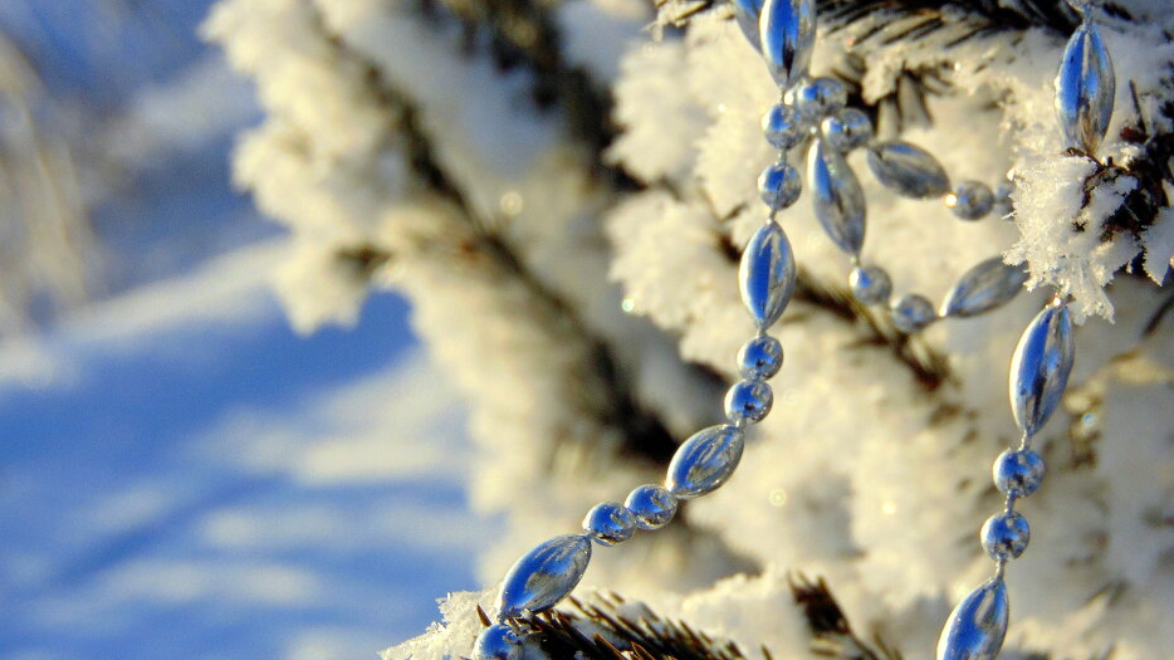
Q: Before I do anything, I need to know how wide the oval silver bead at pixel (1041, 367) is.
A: 8 mm
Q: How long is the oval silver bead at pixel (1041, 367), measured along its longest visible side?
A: 18 mm
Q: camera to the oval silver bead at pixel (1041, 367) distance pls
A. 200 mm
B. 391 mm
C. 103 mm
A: A. 200 mm
